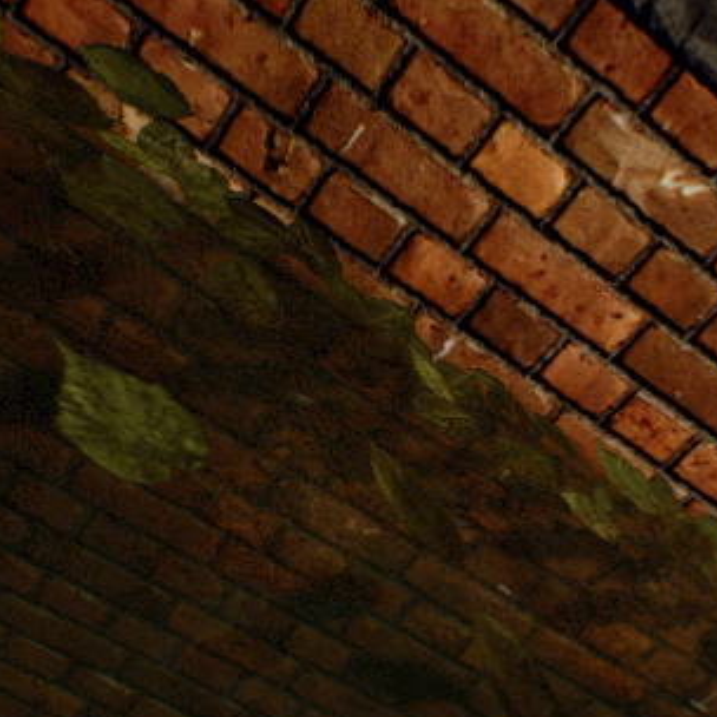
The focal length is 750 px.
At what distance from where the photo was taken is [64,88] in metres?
1.06

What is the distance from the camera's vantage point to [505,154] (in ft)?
3.66

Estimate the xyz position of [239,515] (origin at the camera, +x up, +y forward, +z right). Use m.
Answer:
(-0.30, 1.41, -0.23)

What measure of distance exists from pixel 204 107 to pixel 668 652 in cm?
137

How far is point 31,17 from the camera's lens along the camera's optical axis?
1042 millimetres

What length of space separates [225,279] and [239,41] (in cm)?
37

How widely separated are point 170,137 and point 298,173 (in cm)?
19

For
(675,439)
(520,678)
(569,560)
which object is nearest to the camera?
(520,678)

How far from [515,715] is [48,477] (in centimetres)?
105

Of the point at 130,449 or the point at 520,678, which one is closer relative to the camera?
the point at 130,449

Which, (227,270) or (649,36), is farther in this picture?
(649,36)

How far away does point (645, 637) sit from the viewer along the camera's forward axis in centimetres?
153

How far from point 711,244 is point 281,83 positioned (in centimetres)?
68

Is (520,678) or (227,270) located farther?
(227,270)

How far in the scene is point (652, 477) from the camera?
4.42 feet

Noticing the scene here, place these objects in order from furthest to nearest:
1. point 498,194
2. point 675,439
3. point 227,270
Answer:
1. point 675,439
2. point 498,194
3. point 227,270

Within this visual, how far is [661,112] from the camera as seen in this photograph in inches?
42.9

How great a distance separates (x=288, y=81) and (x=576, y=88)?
1.31 feet

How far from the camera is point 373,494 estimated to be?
138 cm

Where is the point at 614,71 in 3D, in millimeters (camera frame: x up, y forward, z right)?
(390, 1069, 349)

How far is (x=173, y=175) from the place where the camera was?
107 centimetres

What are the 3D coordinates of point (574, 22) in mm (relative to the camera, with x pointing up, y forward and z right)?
(446, 1042, 286)

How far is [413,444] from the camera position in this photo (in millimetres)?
1335
